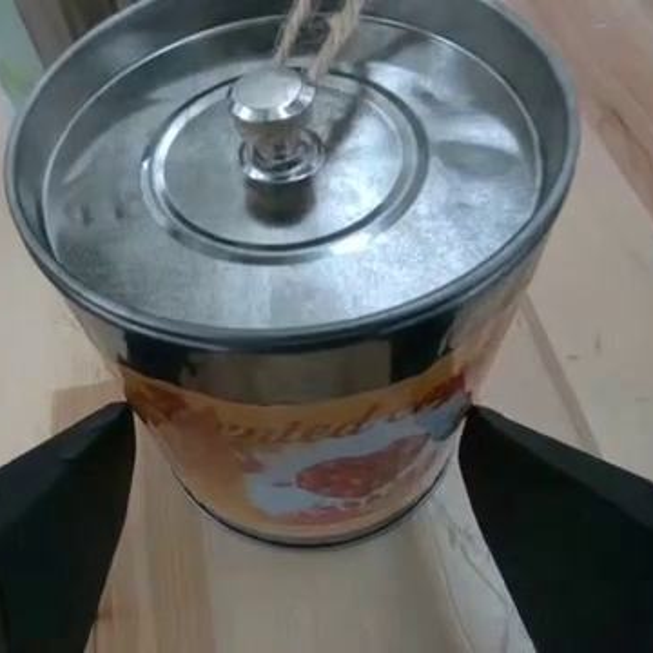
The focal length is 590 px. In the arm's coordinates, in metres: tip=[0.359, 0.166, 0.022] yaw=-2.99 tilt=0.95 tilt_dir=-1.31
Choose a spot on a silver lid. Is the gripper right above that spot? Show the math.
Silver lid: at (204, 242)
Going straight down, the gripper lands at: (305, 432)
Offset right in the image ≈ -0.008 m
Offset up in the image ≈ 0.002 m
Image right, in the arm's axes = (cos(yaw), sin(yaw)) = (cos(-2.99), sin(-2.99)) = (-0.989, -0.151)
Image up, in the arm's axes = (-sin(yaw), cos(yaw)) = (0.151, -0.989)
Move = offset right × image right + offset up × image up = -0.008 × (-0.989, -0.151) + 0.002 × (0.151, -0.989) = (0.008, -0.001) m
Goal = tip + move = (0.359, 0.166) + (0.008, -0.001) = (0.367, 0.165) m
Distance to move = √(0.008² + (-0.001)²) = 0.008 m
Lined up (within 0.02 m)? 0.008 < 0.02, so yes
